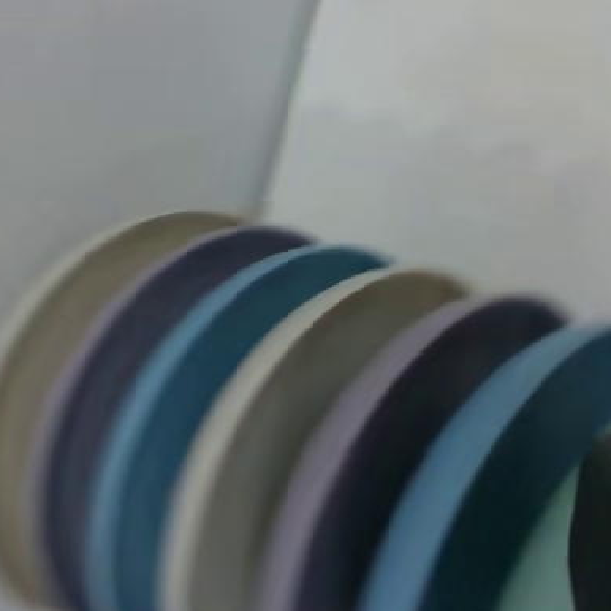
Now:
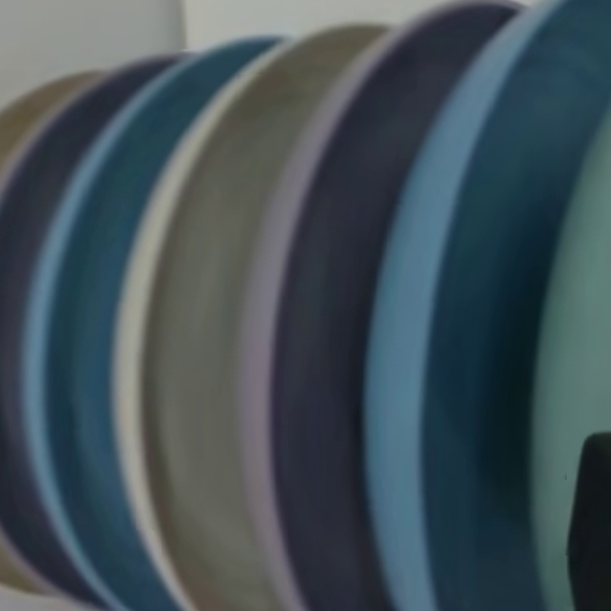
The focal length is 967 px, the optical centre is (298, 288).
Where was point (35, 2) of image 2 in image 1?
[167, 120]
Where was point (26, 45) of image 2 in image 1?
[147, 152]
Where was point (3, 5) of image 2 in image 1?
[142, 116]
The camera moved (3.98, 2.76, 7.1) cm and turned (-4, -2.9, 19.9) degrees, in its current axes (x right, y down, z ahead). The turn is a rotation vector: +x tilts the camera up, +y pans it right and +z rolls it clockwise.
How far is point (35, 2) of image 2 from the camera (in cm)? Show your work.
In image 1: (167, 120)
Lens distortion: small
Corrected for the turn = (167, 120) rotated by (4, 2.9, -19.9) degrees = (153, 99)
Disparity in x = 153 - 35 = 118 px
Pixels from centre = 153 - 298 = -145 px
Depth = (focal length * move right - pixels from centre * move ahead) / disparity = (967 * 3.98 - (-145) * 7.1) / 118 = (3848.66 - (-1029.5)) / 118 = 4878.16 / 118 = 41.3 cm
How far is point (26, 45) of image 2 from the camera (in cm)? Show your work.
In image 1: (147, 152)
Lens distortion: small
Corrected for the turn = (147, 152) rotated by (4, 2.9, -19.9) degrees = (146, 137)
Disparity in x = 146 - 26 = 120 px
Pixels from centre = 146 - 298 = -152 px
Depth = (focal length * move right - pixels from centre * move ahead) / disparity = (967 * 3.98 - (-152) * 7.1) / 120 = (3848.66 - (-1079.2)) / 120 = 4927.86 / 120 = 41.1 cm
